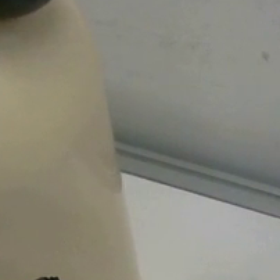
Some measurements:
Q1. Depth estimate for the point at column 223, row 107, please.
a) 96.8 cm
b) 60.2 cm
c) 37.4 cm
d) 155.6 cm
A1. b

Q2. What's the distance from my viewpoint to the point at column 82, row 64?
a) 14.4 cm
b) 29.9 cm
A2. b

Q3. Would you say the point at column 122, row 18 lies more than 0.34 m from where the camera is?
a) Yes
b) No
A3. a

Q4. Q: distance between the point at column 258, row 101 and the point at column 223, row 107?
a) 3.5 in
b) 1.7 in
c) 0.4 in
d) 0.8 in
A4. b

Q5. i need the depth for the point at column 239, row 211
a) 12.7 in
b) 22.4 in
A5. b

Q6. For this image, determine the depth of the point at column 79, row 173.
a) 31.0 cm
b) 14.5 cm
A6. a

